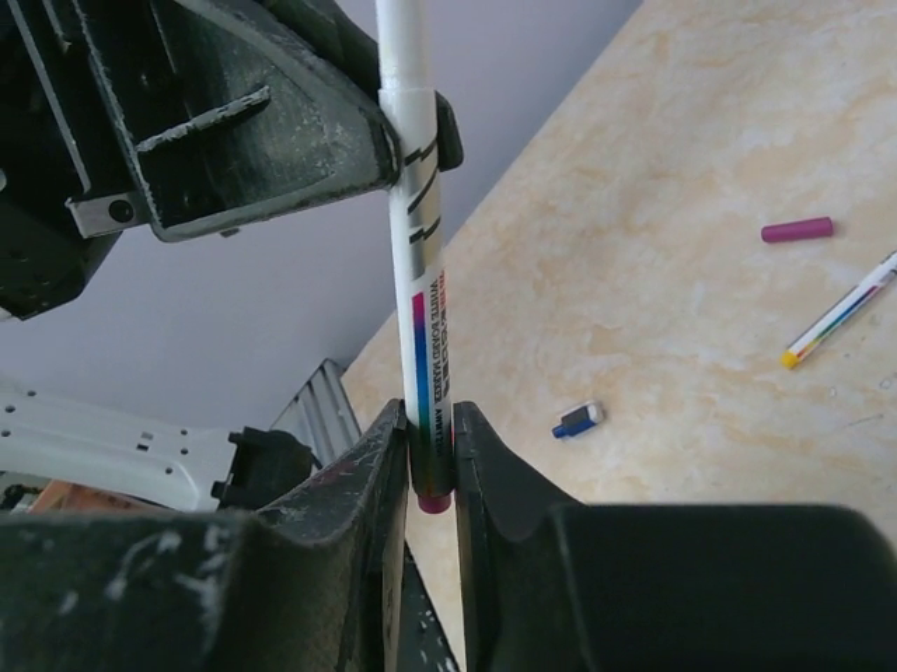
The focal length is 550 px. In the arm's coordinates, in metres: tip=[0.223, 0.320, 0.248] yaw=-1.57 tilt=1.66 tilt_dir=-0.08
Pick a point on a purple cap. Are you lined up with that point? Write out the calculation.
Purple cap: at (820, 227)
Going straight down, the gripper lands at: (756, 635)
Error right in the image ≈ 0.134 m
Error up in the image ≈ 0.203 m
Image right, in the arm's axes = (cos(yaw), sin(yaw)) = (cos(-1.57), sin(-1.57)) = (0.001, -1.000)
Image up, in the arm's axes = (-sin(yaw), cos(yaw)) = (1.000, 0.001)
Move = error right × image right + error up × image up = 0.134 × (0.001, -1.000) + 0.203 × (1.000, 0.001) = (0.203, -0.134) m
New position = tip + move = (0.223, 0.320) + (0.203, -0.134) = (0.426, 0.186) m
Distance to move = √(0.203² + (-0.134)²) = 0.243 m
Lined up (within 0.02 m)? 0.243 ≥ 0.02, so no
